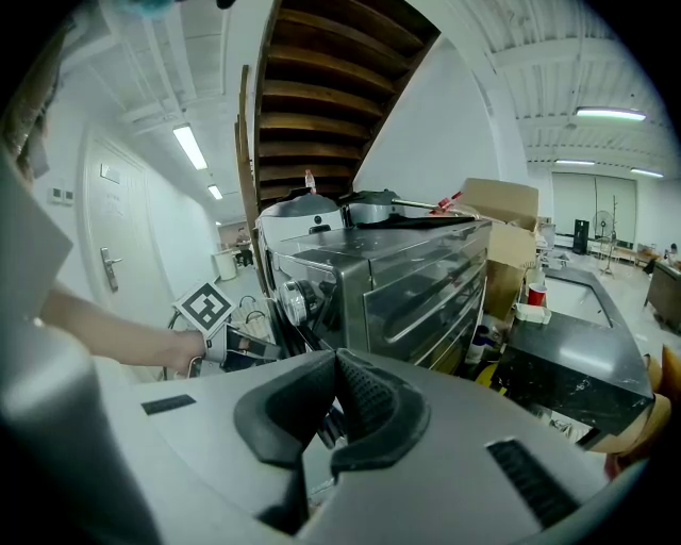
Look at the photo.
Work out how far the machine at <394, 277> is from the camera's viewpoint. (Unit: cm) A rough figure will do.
~15 centimetres

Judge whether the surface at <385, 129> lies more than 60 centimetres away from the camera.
yes

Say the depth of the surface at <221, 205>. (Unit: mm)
~3416 millimetres

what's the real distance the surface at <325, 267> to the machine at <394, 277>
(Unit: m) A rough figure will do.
~0.07 metres

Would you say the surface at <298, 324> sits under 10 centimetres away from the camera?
no

